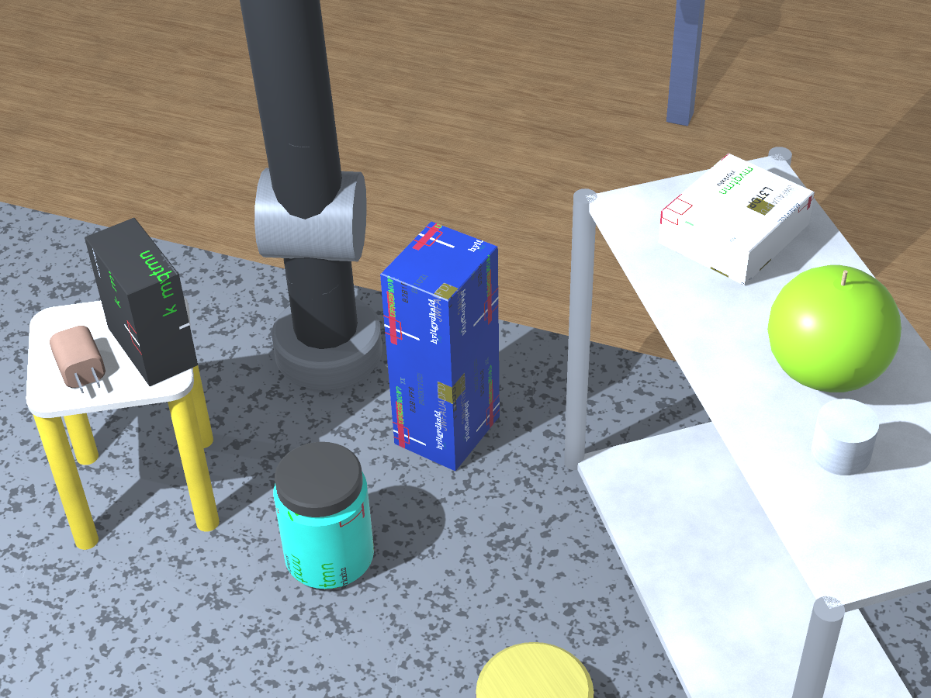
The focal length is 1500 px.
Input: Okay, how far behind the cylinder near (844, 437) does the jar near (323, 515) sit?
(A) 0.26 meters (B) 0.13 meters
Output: A
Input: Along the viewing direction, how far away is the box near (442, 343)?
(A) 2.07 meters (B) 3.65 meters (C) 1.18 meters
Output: C
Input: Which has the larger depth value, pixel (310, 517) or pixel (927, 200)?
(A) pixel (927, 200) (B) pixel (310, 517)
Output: A
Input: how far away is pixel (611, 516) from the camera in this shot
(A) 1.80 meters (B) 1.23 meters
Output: B
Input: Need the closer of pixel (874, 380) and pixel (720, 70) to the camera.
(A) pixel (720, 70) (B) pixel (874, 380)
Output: B
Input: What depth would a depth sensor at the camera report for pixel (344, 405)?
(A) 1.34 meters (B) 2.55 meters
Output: A
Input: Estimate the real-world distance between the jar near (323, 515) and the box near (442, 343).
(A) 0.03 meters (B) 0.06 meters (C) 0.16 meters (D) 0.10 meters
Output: C
